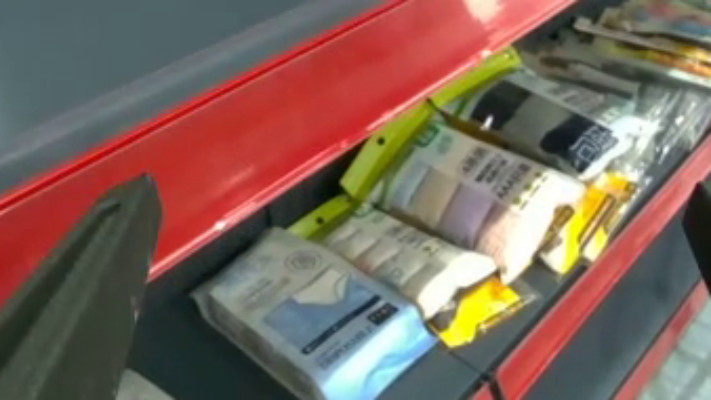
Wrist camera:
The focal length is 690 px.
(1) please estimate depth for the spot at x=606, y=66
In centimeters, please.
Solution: It's about 94.2cm away.
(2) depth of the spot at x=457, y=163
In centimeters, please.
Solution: Somewhere near 75.2cm.
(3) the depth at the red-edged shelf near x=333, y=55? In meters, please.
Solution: Somewhere near 0.242m.
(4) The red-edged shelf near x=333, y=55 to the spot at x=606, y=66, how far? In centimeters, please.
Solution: Around 79.4cm, point to point.
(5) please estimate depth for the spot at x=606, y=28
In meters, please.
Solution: Roughly 1.060m.
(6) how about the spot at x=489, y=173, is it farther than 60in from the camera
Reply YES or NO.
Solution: NO
